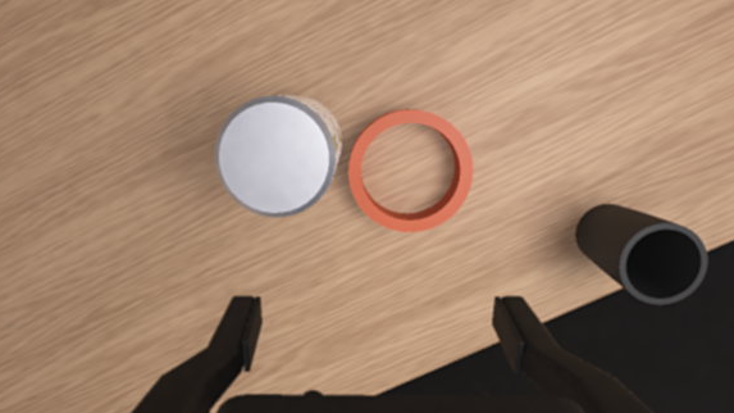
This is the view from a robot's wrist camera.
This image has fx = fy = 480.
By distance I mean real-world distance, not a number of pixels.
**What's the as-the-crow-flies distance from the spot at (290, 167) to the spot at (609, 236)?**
233 millimetres

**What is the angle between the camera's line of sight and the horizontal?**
77°

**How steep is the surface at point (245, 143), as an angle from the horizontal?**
0°

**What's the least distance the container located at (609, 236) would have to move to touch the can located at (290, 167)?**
198 millimetres

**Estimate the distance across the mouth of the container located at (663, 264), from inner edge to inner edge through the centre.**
48 millimetres

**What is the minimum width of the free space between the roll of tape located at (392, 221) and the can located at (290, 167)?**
8 millimetres

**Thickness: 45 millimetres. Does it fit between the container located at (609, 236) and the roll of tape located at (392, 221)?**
Yes

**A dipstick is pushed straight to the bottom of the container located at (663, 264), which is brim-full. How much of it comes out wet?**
72 millimetres

